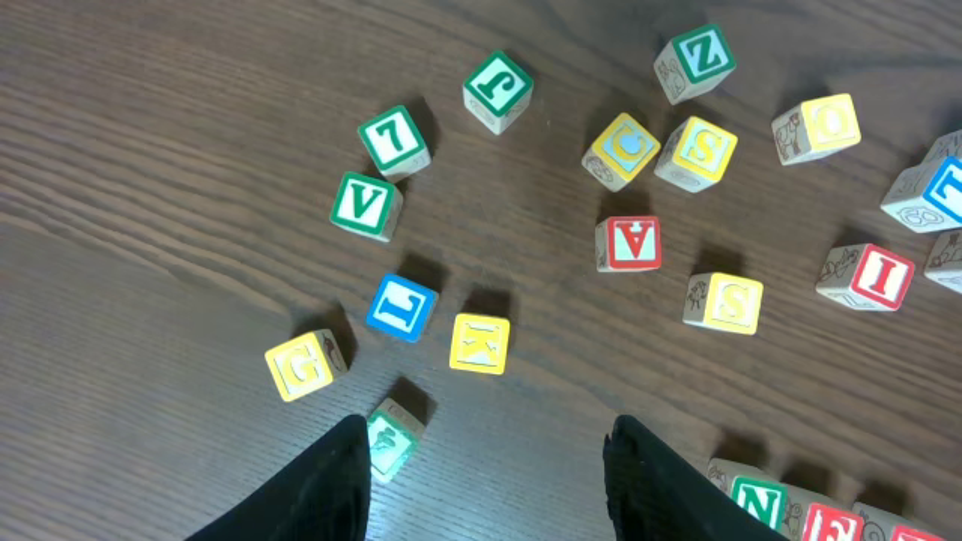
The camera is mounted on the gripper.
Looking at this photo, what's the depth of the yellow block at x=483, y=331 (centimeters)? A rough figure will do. about 27 centimeters
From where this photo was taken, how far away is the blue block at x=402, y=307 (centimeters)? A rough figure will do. about 27 centimeters
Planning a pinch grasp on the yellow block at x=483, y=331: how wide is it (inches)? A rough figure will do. about 1 inch
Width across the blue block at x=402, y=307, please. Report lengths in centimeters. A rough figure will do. about 3 centimeters
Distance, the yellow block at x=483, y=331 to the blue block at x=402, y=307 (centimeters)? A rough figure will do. about 5 centimeters
